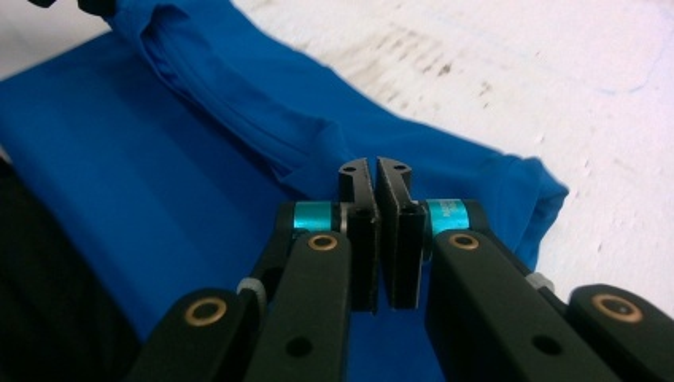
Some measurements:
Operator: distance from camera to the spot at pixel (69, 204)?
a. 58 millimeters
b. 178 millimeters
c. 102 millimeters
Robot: b. 178 millimeters
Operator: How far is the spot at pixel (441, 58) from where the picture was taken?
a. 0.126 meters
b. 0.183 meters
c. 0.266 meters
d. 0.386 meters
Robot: c. 0.266 meters
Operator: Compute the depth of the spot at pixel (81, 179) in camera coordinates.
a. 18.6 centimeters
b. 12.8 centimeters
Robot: a. 18.6 centimeters
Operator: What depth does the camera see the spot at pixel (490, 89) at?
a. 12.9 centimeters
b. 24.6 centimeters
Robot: b. 24.6 centimeters
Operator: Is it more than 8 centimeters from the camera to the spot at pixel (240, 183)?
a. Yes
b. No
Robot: a. Yes
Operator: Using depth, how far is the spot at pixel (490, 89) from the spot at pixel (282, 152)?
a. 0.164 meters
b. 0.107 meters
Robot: a. 0.164 meters
